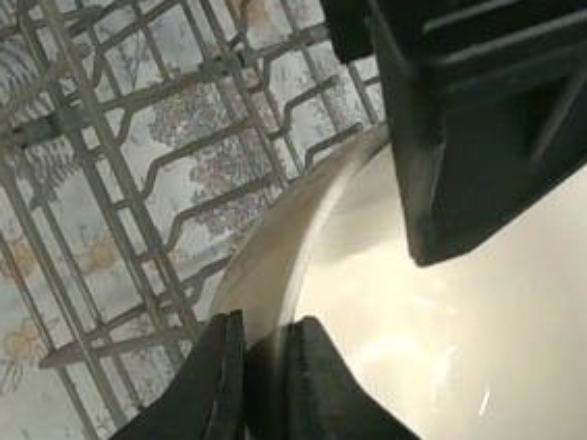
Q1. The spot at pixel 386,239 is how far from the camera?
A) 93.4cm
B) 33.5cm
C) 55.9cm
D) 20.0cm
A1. D)

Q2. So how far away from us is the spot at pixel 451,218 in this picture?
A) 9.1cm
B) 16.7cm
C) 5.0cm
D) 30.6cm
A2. B)

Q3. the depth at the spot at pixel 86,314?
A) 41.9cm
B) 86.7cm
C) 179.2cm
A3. A)

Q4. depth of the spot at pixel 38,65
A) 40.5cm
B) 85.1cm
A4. A)

